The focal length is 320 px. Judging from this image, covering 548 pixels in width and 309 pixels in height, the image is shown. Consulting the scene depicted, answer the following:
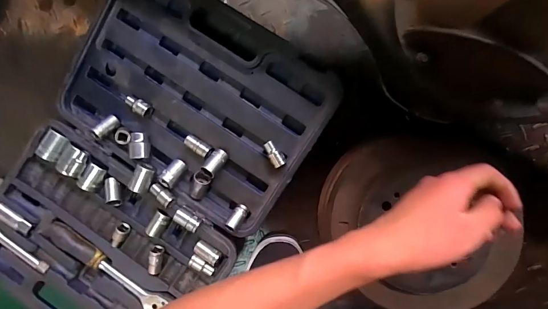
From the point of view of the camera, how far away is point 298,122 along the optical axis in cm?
45.8

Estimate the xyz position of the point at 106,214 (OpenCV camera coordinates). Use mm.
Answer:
(-267, 95, 503)

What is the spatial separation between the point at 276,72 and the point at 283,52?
3.2cm

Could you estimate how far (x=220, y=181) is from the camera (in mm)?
484

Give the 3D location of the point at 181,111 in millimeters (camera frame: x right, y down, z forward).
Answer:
(-139, -65, 475)

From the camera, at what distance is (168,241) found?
490mm

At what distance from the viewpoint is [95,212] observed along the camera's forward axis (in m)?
0.505

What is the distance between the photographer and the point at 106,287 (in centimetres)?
50.0

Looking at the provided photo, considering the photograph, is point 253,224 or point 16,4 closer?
point 253,224

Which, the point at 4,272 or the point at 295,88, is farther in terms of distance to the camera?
the point at 4,272

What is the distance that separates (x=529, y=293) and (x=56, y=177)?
2.439ft

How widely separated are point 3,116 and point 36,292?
314 mm

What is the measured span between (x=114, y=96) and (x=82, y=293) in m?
0.315

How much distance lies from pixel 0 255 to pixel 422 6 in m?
0.685

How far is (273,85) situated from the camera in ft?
1.497

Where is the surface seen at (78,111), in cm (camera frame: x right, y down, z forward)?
(-31.2, -6.9, 50.5)

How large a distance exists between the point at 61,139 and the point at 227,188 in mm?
269

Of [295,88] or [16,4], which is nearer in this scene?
[295,88]

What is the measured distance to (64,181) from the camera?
0.511 m

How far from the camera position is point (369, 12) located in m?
0.324

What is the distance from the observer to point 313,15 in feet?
1.596
